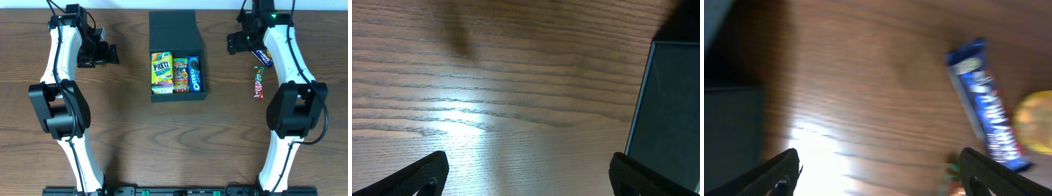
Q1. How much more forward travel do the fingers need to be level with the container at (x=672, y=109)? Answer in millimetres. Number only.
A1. 81

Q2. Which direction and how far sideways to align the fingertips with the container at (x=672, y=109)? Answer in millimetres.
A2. 145 right

